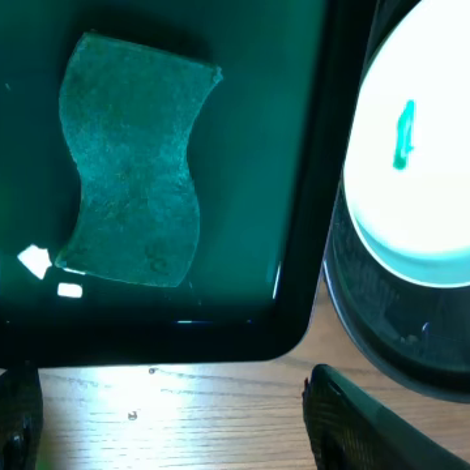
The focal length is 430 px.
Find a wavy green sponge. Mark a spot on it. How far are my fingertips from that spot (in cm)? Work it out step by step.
Where the fingertips would meet: pixel (169, 386), depth ≈ 9.5 cm
Wavy green sponge: pixel (133, 176), depth ≈ 20.4 cm
Forward = object depth - fingertip depth = 20.4 - 9.5 = 10.9 cm
Right of the fingertips ≈ -1.8 cm
Down from the fingertips ≈ -6.2 cm
Straight-line distance = √(forward² + right² + down²) = √(10.9² + (-1.8)² + (-6.2)²) = 12.7 cm
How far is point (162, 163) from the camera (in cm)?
20.6
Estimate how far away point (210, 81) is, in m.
0.19
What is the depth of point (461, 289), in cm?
29.5
